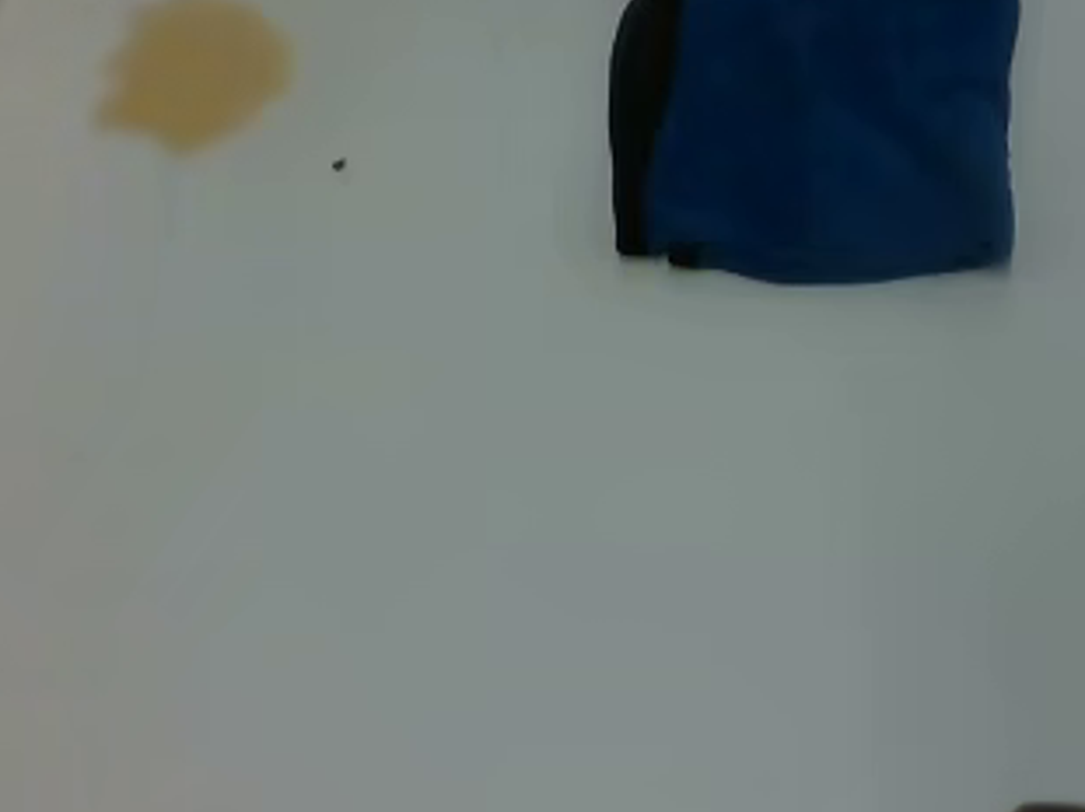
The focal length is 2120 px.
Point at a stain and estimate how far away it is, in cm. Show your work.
Position in the image: (201, 64)
Edge pixels: (123, 46), (272, 98)
Size in the image = sqrt((272 - 123)^2 + (98 - 46)^2) = 158 px
Physical size ≈ 4.8 cm
Distance from the camera = focal length * physical size / size in the image = 2120 * 4.8 / 158 = 64.4 cm
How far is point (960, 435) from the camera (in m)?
0.54
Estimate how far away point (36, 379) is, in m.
0.56
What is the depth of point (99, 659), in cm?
51.5
